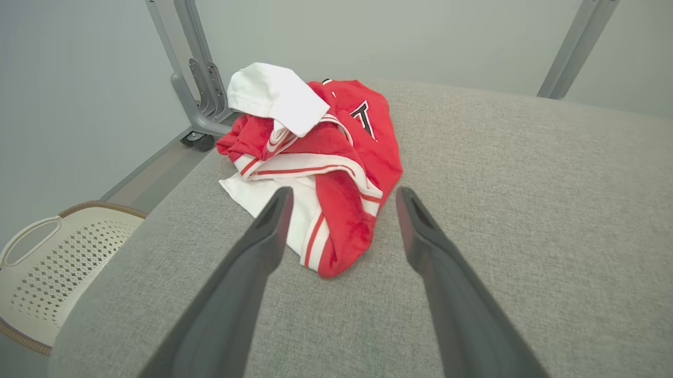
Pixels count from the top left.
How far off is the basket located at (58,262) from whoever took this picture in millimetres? 481
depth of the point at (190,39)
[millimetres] 761
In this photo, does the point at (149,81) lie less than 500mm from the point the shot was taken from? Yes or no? No.
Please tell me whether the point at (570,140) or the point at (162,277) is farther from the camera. point at (570,140)
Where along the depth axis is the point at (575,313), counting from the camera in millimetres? 153
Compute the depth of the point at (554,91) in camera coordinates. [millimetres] 627
